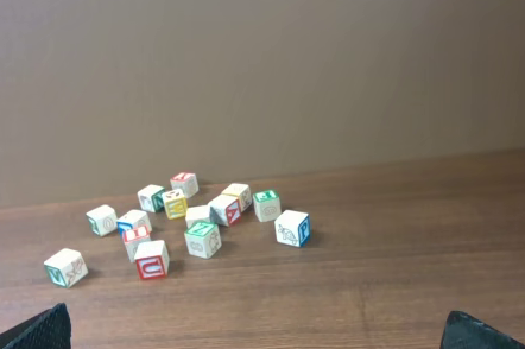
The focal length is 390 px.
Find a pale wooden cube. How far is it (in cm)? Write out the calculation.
Position in the image: (65, 265)
Edge pixels: (49, 277), (82, 258)
Apparent size = √((82 − 49)² + (277 − 258)²) = 38 px
Physical size ≈ 4.2 cm
Distance = focal length × physical size / apparent size = 390 × 4.2 / 38 = 43.1 cm
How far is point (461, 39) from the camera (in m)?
0.544
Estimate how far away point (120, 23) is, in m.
0.549
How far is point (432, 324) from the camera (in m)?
0.320
